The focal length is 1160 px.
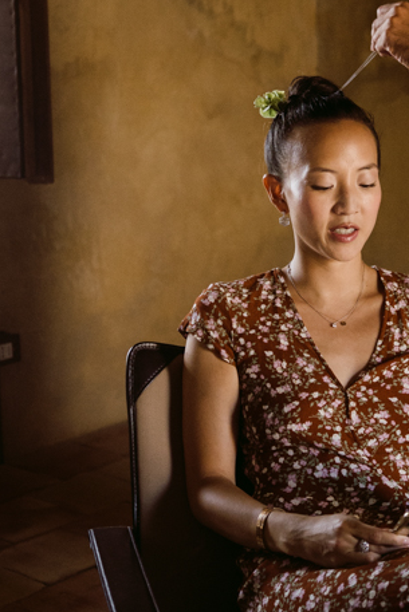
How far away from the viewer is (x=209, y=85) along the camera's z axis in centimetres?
494

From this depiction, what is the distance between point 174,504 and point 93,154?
261 centimetres

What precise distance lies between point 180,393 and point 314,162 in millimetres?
498

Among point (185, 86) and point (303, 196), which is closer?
point (303, 196)

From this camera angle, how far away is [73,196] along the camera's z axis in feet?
14.6

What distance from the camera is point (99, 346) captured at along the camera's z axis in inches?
184

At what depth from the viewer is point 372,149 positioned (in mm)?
2174

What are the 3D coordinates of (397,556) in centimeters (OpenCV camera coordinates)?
(30, 38, 183)

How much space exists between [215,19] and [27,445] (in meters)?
1.95

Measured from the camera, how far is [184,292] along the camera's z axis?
5.01 m

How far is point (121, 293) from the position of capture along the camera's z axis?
4719mm

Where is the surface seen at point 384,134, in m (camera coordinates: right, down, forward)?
(0.81, -0.78, 5.21)

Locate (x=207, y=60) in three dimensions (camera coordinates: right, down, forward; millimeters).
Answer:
(12, -1053, 4905)

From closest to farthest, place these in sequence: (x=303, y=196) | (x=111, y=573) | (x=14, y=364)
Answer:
(x=111, y=573) → (x=303, y=196) → (x=14, y=364)

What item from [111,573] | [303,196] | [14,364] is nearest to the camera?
[111,573]

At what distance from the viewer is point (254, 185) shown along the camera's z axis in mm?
5219

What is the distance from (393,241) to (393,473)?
334cm

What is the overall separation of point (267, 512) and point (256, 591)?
0.13 metres

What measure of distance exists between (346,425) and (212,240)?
3.04m

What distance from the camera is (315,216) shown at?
7.09ft

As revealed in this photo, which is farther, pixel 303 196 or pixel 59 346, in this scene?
pixel 59 346

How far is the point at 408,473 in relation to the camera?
2.09 m

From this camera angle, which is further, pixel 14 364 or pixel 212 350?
pixel 14 364
